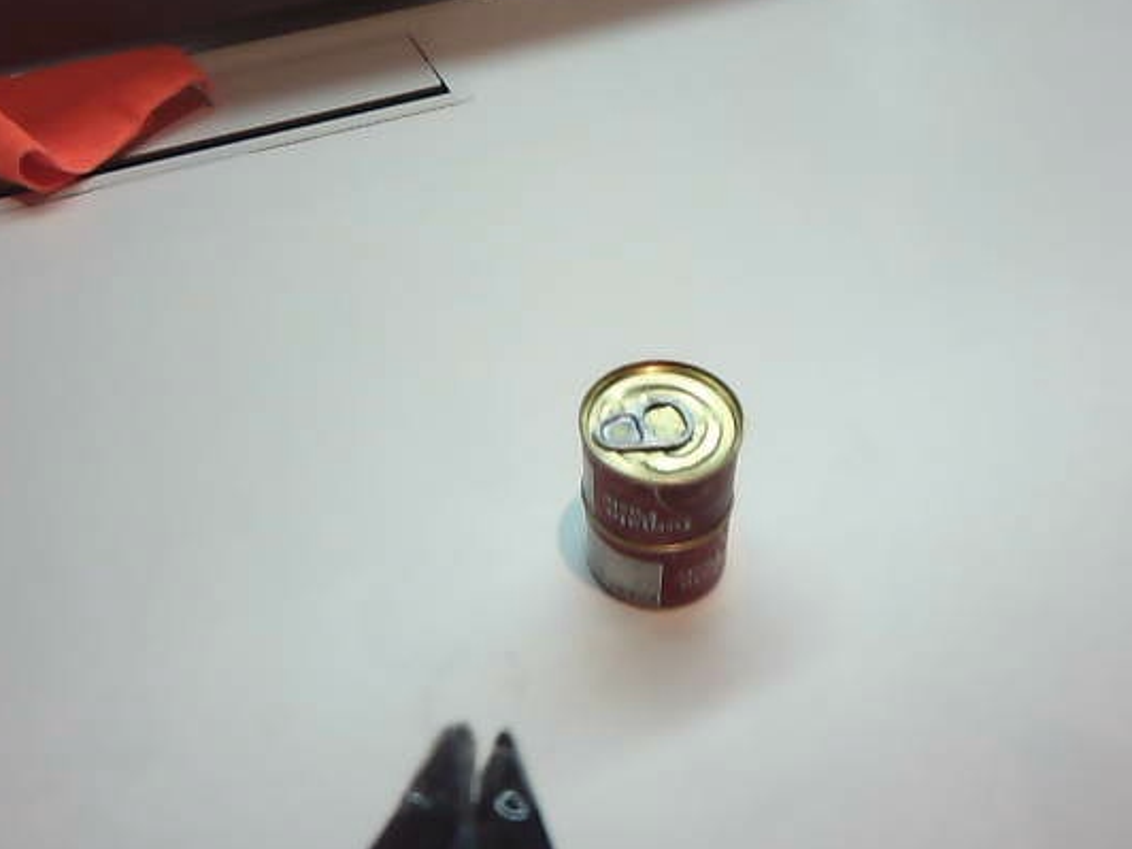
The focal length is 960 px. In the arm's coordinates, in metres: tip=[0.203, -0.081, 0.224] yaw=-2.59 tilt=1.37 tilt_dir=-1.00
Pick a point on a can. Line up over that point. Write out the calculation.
Can: at (662, 422)
Spot straight below the gripper: below the picture
Offset right in the picture ≈ 0.027 m
Offset up in the picture ≈ 0.185 m
Picture right, in the arm's axes = (cos(yaw), sin(yaw)) = (cos(-2.59), sin(-2.59)) = (-0.852, -0.524)
Picture up, in the arm's axes = (-sin(yaw), cos(yaw)) = (0.524, -0.852)
Move = offset right × picture right + offset up × picture up = 0.027 × (-0.852, -0.524) + 0.185 × (0.524, -0.852) = (0.074, -0.172) m
Goal = tip + move = (0.203, -0.081) + (0.074, -0.172) = (0.277, -0.253) m
Length of the move = √(0.074² + (-0.172)²) = 0.187 m
Lined up to begin with (within 0.02 m)? 0.187 ≥ 0.02, so no
